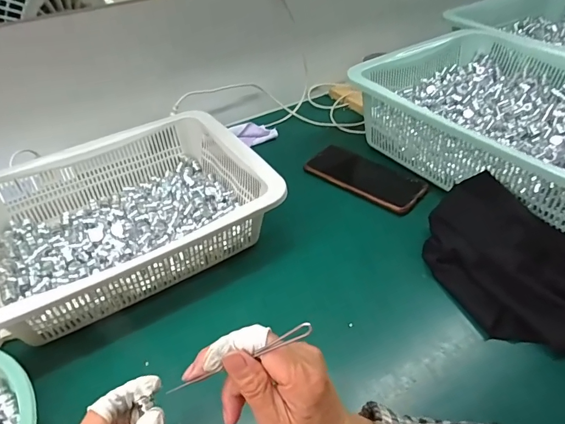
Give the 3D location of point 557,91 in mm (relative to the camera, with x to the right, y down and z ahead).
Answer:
(433, -190, 677)

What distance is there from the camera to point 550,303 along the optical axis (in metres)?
0.416

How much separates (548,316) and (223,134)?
411mm

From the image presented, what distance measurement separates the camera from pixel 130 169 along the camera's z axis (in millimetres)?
578

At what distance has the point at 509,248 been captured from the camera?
1.418ft

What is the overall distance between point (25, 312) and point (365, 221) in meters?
0.392

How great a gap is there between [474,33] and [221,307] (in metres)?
0.652

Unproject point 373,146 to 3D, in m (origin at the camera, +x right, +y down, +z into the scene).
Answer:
(0.141, -0.101, 0.650)

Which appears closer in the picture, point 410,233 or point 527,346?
point 527,346

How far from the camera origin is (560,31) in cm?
95.9

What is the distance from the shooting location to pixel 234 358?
243mm

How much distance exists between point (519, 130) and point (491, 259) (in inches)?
11.77

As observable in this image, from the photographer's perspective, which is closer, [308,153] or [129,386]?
[129,386]

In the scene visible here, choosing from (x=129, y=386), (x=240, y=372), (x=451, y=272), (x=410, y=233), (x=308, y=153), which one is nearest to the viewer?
(x=240, y=372)

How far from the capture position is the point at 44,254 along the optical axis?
455mm

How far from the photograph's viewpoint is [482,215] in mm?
443

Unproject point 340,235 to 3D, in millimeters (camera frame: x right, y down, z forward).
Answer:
(71, 29, 521)

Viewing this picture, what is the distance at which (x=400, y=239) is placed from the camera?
524 millimetres

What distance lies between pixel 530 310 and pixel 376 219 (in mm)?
196

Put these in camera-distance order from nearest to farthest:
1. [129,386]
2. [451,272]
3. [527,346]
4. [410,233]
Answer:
[129,386]
[527,346]
[451,272]
[410,233]

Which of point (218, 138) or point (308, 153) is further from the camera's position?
point (308, 153)

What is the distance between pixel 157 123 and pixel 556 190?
491mm

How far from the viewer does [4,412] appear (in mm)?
319
